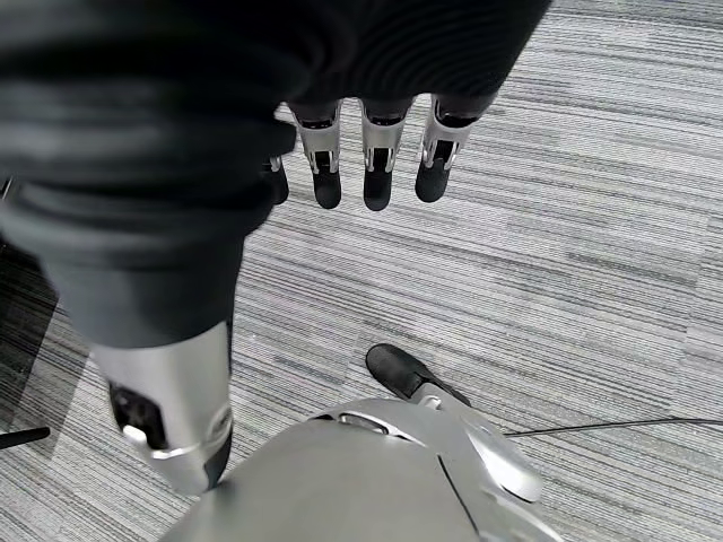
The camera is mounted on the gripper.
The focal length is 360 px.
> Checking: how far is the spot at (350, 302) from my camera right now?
~63.0 centimeters.
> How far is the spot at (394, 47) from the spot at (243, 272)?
~64.9 centimeters.
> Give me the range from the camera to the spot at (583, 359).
~53.1 centimeters.
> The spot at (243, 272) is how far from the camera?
~69.1 centimeters.
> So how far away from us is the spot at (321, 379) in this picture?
~62.0 centimeters.
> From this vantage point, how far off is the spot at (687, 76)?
~56.0 centimeters.
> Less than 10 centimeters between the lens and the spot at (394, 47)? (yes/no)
Yes.
